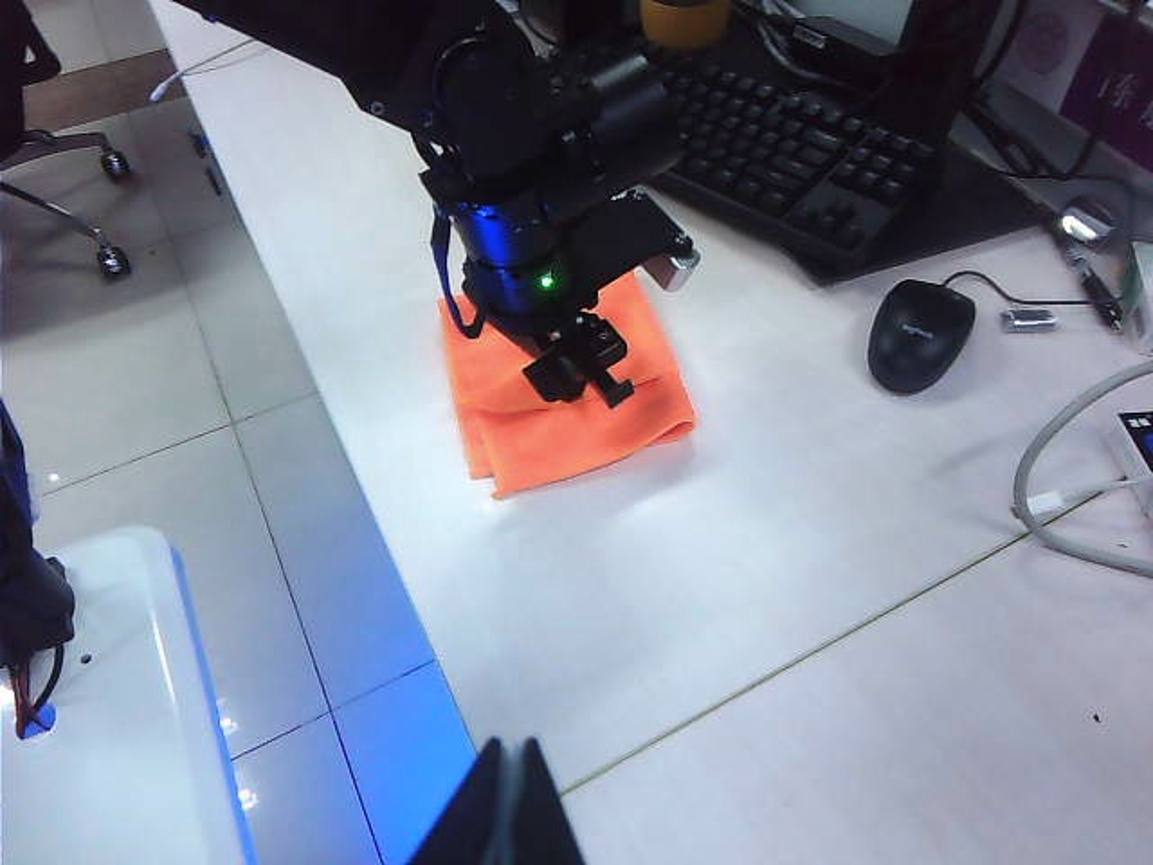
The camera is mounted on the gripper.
Suppose the black keyboard at pixel x=802, y=172 moved straight down the image without any sideways drift. Would it end up in the right half of the frame? yes
Does moving the black mouse to the image centre require decreasing its x-coordinate? yes
